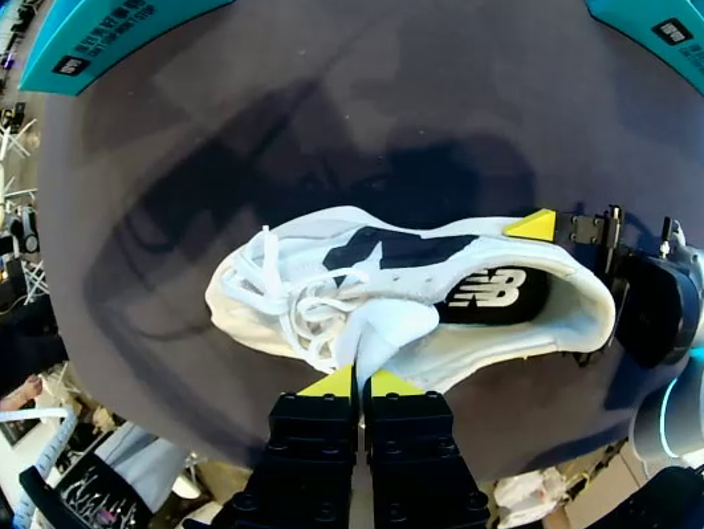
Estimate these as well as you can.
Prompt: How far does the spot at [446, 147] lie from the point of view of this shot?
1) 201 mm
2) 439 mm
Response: 1

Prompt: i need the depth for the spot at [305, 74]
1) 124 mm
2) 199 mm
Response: 2

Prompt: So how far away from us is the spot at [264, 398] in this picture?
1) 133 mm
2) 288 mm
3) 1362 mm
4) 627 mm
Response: 2

